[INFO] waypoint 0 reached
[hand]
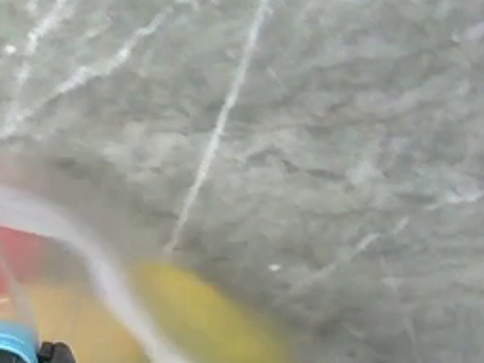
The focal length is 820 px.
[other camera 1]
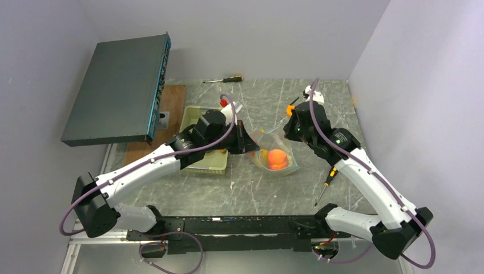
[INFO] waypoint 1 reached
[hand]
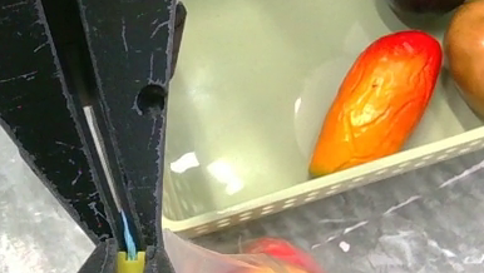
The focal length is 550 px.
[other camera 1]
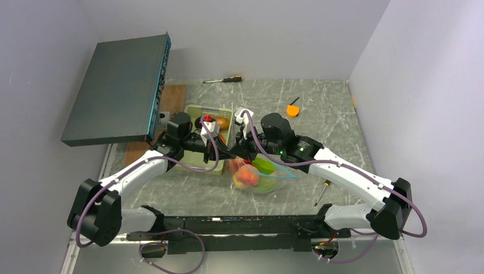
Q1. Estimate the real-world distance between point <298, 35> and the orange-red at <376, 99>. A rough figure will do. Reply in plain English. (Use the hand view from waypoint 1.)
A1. About 0.10 metres, straight-line.

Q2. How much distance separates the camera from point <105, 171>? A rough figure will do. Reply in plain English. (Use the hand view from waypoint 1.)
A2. Somewhere near 0.14 metres.

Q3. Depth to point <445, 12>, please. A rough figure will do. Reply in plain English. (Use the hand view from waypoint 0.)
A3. 0.40 metres from the camera.

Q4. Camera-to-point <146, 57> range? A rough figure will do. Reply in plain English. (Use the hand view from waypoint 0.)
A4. Roughly 0.41 metres.

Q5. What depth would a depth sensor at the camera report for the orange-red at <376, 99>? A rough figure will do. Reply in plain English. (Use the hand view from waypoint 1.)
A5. About 0.36 metres from the camera.

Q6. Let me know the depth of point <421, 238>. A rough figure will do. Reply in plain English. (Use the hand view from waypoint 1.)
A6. 0.38 metres or so.

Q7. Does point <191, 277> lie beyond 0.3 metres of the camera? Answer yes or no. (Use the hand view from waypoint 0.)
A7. Yes.

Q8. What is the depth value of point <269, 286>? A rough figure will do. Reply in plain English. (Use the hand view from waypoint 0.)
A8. Maybe 0.39 metres.

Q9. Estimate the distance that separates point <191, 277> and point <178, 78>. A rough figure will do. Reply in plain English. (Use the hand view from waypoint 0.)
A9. About 0.10 metres, straight-line.

